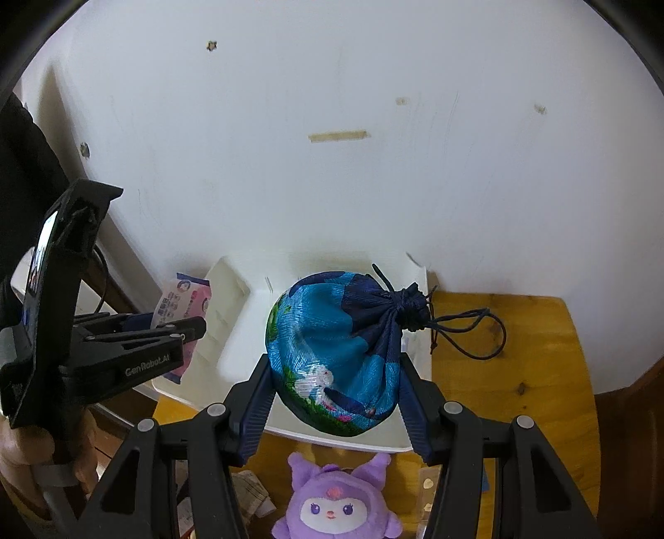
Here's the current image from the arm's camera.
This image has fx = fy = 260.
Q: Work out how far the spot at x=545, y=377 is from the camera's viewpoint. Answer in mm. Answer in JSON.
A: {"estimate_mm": 243}
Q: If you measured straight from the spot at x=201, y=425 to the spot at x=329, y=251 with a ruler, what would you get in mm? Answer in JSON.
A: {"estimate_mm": 312}
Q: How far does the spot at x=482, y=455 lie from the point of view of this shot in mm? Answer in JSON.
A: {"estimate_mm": 50}
